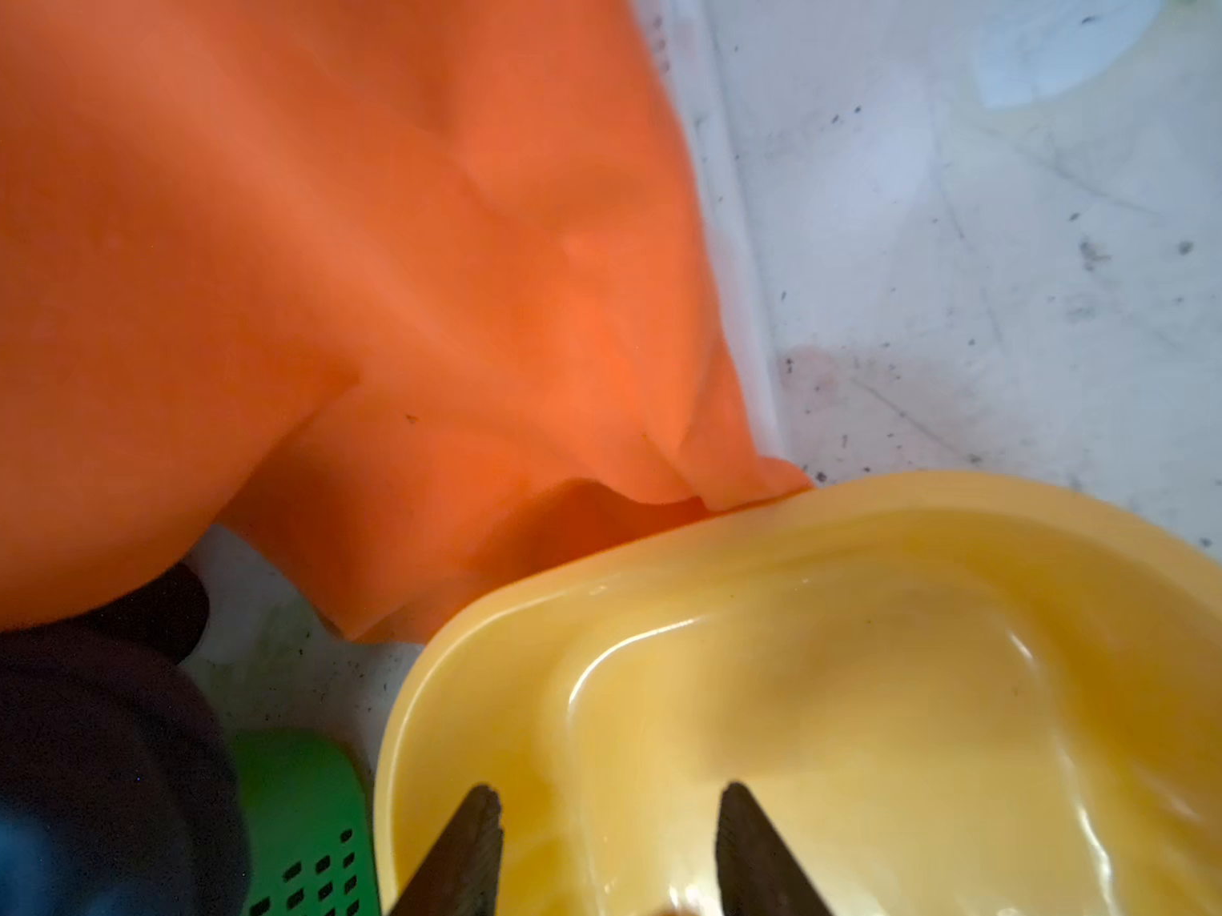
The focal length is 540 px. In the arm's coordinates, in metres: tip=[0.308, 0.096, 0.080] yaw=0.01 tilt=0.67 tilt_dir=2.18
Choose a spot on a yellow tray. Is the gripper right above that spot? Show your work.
Yellow tray: pixel (1050, 754)
Where the gripper would land: (701, 710)
Offset right in the image: about 0.080 m
Offset up in the image: about 0.000 m
Image right, in the arm's axes = (cos(yaw), sin(yaw)) = (cos(0.01), sin(0.01)) = (1.000, 0.010)
Image up, in the arm's axes = (-sin(yaw), cos(yaw)) = (-0.010, 1.000)
Move = offset right * image right + offset up * image up = 0.080 * (1.000, 0.010) + 0.000 * (-0.010, 1.000) = (0.080, 0.001) m
Goal = tip + move = (0.308, 0.096) + (0.080, 0.001) = (0.388, 0.097) m
Length of the move = sqrt(0.080^2 + 0.001^2) = 0.080 m
Lined up (within 0.02 m)? 0.080 >= 0.02, so no
